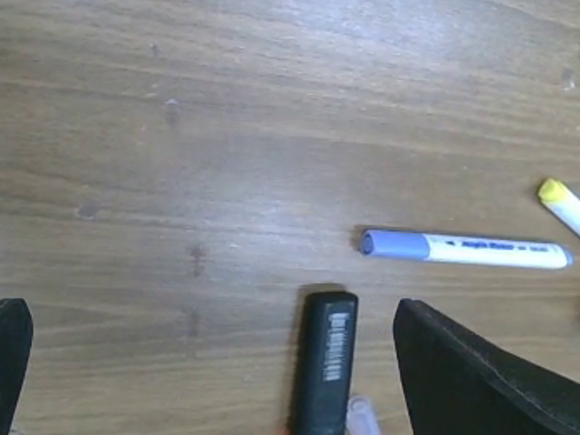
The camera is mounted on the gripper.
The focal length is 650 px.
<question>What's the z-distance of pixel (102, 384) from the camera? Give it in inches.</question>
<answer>approximately 10.5 in</answer>
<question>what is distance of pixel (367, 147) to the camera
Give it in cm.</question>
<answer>approximately 28.6 cm</answer>
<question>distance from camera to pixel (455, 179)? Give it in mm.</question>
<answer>approximately 312 mm</answer>
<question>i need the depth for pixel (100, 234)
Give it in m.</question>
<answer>approximately 0.247 m</answer>
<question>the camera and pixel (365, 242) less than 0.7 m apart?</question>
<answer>yes</answer>
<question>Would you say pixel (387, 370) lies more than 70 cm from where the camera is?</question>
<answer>no</answer>
